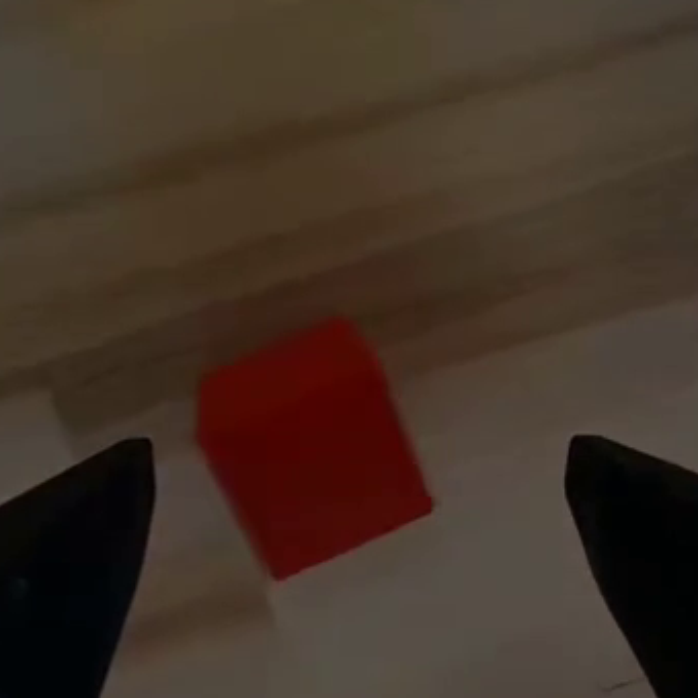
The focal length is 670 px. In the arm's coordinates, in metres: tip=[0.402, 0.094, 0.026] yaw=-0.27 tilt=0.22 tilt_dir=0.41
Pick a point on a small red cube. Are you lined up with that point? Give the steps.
Small red cube: pixel (311, 444)
Spot straight below the gripper: (365, 462)
Error right in the image ≈ -0.010 m
Error up in the image ≈ 0.007 m
Image right, in the arm's axes = (cos(yaw), sin(yaw)) = (cos(-0.27), sin(-0.27)) = (0.964, -0.267)
Image up, in the arm's axes = (-sin(yaw), cos(yaw)) = (0.267, 0.964)
Move = error right × image right + error up × image up = -0.010 × (0.964, -0.267) + 0.007 × (0.267, 0.964) = (-0.008, 0.009) m
New position = tip + move = (0.402, 0.094) + (-0.008, 0.009) = (0.394, 0.103) m
Distance to move = √((-0.008)² + 0.009²) = 0.012 m
Lined up (within 0.02 m)? 0.012 < 0.02, so yes
